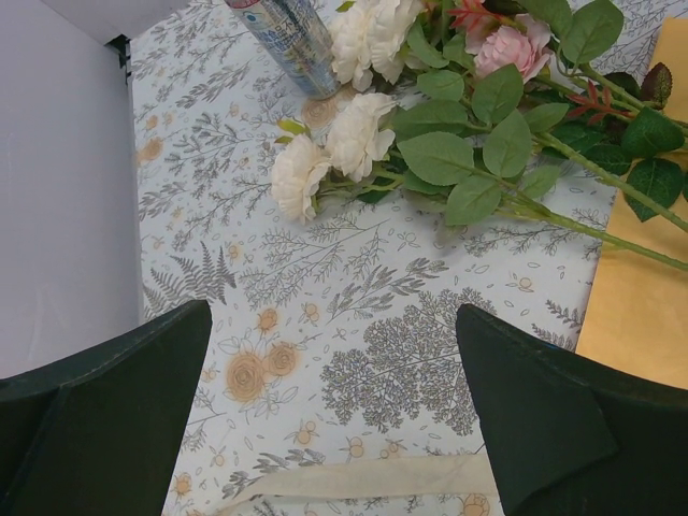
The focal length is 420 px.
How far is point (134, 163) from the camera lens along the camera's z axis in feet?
1.693

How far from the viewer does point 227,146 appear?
1.495 feet

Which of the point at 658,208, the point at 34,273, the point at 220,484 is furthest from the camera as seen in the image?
the point at 34,273

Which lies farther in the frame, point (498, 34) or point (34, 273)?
point (34, 273)

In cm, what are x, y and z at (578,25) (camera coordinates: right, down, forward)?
(15.8, -15.4, 27.1)

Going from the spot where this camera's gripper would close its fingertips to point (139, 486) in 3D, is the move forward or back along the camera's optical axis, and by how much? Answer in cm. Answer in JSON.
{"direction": "back", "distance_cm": 5.1}

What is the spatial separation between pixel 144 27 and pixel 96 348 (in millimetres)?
621

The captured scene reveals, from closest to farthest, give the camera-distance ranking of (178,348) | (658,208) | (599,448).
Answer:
(599,448) → (178,348) → (658,208)

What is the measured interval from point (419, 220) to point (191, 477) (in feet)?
1.020

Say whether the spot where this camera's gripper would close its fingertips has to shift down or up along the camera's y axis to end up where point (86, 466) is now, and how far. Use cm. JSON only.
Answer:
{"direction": "down", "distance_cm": 2.0}

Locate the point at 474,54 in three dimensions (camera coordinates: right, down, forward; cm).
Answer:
(10.6, -15.8, 31.8)

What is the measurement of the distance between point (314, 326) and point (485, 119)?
21.1 centimetres

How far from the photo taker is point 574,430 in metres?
0.077

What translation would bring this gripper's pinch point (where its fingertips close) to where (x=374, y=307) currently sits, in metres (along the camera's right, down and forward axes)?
(0.034, 0.020, 0.199)

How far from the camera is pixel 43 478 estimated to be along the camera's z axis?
0.067m

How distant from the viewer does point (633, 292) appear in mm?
274

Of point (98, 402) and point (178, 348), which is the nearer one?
point (98, 402)

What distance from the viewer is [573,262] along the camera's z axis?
0.296m

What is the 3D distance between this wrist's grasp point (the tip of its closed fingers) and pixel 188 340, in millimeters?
49

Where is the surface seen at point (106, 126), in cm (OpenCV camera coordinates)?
(-30.2, -17.9, 55.2)

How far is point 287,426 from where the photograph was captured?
0.358 m

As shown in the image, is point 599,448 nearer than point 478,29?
Yes

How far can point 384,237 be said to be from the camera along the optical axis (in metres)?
0.359

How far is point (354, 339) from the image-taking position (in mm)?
350

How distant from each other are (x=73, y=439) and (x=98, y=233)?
1.565 feet

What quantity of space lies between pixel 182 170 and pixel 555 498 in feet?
1.554
